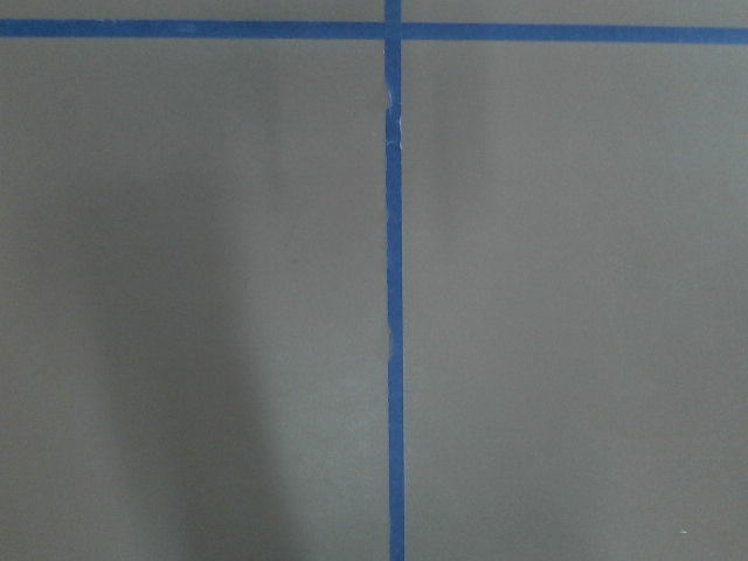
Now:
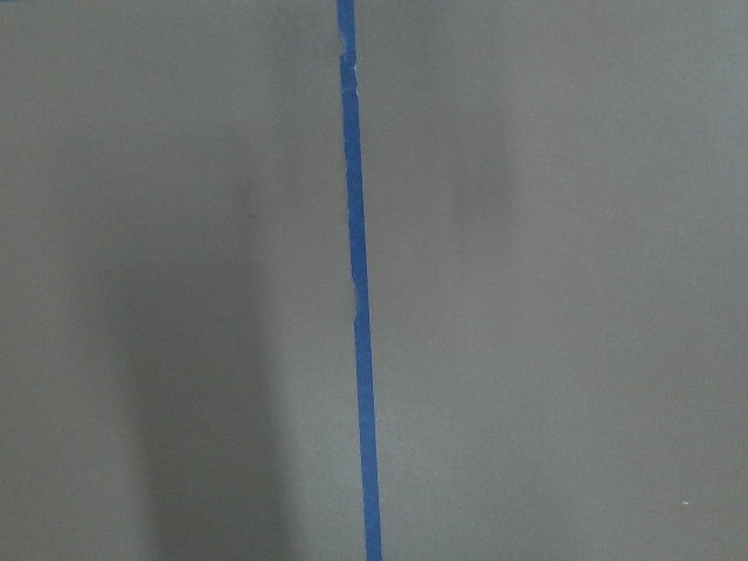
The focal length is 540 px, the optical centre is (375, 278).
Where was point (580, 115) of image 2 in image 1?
[608, 174]
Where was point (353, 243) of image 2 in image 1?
[391, 289]
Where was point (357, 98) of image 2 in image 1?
[400, 151]
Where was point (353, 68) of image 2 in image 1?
[398, 122]
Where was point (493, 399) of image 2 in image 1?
[515, 436]
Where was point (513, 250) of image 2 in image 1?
[540, 299]
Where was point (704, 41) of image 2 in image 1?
[726, 109]
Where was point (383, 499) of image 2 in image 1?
[409, 527]
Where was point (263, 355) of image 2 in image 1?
[301, 393]
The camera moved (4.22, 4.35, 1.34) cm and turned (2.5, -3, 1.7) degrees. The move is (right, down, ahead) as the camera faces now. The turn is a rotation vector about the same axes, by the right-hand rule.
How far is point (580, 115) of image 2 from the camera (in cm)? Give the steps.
In image 1: (608, 174)
Lens distortion: small
Corrected for the turn = (608, 174) rotated by (-2.5, 3, -1.7) degrees = (637, 189)
Disparity in y = 189 - 115 = 74 px
Pixels from centre = 189 - 278 = -89 px
Depth = (focal length × move down - pixels from centre × move ahead) / disparity = (540 × 4.35 - (-89) × 1.34) / 74 = (2349 - (-119.26)) / 74 = 2468.26 / 74 = 33.4 cm
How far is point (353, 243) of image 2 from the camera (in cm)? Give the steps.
In image 1: (391, 289)
Lens distortion: small
Corrected for the turn = (391, 289) rotated by (-2.5, 3, -1.7) degrees = (420, 312)
Disparity in y = 312 - 243 = 69 px
Pixels from centre = 312 - 278 = 34 px
Depth = (focal length × move down - pixels from centre × move ahead) / disparity = (540 × 4.35 - 34 × 1.34) / 69 = (2349 - 45.56) / 69 = 2303.44 / 69 = 33.4 cm
